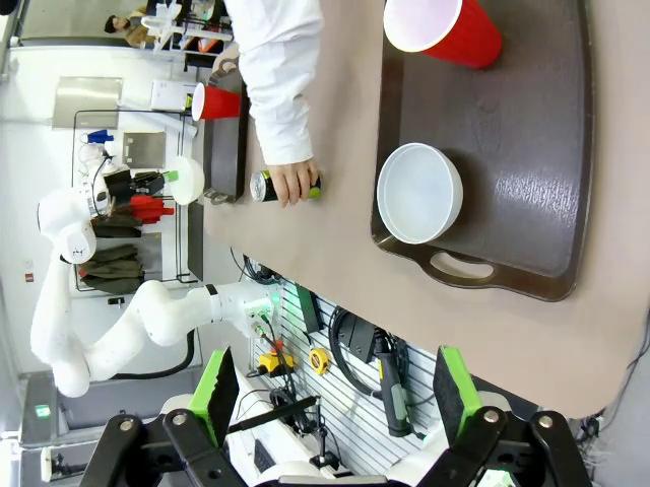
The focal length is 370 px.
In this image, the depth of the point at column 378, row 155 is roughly 0.482 m.
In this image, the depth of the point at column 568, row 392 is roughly 0.313 m.
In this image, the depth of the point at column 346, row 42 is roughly 0.551 m.
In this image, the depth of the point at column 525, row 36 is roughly 0.313 m.
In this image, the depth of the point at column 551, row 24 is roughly 0.285 m.
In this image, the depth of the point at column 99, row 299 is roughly 3.747 m.
